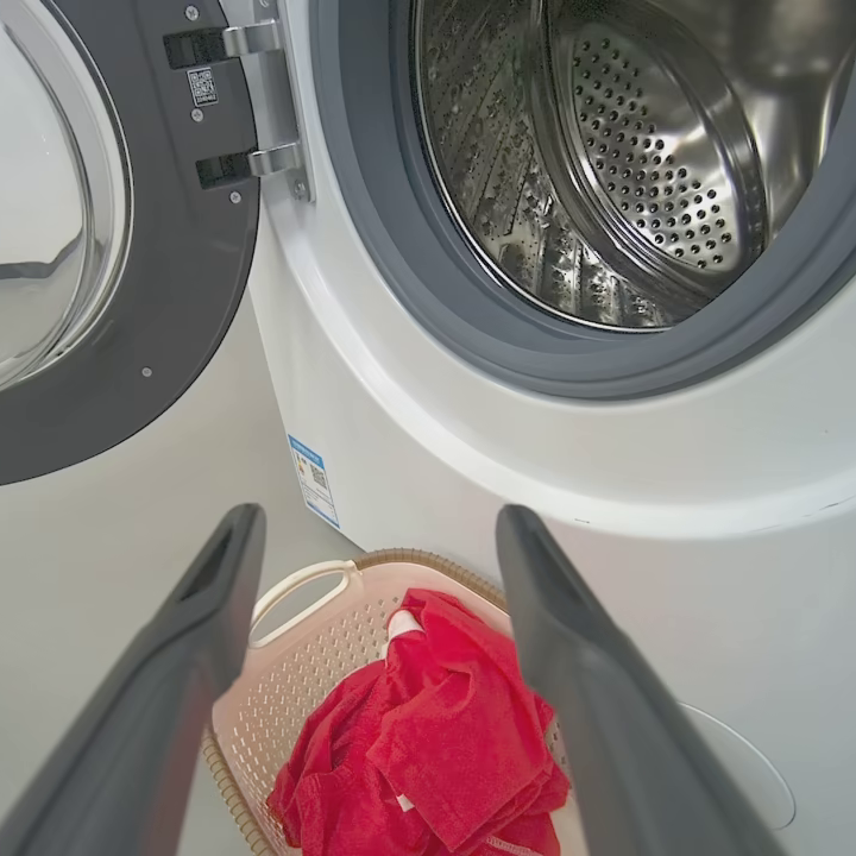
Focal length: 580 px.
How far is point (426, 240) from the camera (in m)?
0.449
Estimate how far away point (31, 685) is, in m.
0.630
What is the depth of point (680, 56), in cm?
54.8
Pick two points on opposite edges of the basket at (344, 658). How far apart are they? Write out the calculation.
Real span ≈ 24.4 cm
Opposite edges: (220, 789), (441, 557)
Apparent span = √((441 - 220)² + (789 - 557)²) = 320 px
